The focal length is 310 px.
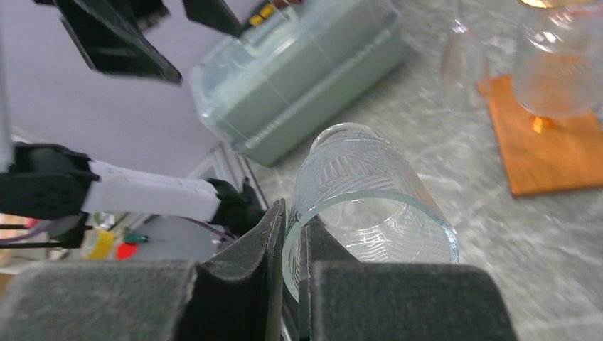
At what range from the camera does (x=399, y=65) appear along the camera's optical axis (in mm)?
664

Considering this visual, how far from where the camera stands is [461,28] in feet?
0.984

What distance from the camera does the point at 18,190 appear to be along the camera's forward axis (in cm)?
34.0

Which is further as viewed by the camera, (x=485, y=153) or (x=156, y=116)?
(x=156, y=116)

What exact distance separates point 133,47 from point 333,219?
8.54 inches

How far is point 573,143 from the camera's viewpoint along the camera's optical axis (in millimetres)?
424

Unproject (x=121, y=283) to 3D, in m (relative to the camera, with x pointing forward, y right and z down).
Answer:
(0.032, -0.019, 0.012)

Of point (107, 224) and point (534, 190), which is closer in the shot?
point (534, 190)

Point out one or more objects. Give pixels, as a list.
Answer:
- clear wine glass [370, 188]

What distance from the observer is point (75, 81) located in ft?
1.984

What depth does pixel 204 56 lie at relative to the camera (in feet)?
2.220

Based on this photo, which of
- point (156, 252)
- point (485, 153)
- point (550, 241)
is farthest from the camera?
point (156, 252)

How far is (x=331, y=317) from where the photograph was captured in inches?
1.17

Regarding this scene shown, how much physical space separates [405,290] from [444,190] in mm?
521

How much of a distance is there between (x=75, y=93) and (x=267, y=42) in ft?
1.335

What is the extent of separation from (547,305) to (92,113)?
0.862 meters

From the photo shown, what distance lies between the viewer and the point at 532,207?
43.3 centimetres

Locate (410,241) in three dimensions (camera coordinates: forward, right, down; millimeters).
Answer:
(156, 52, 36)
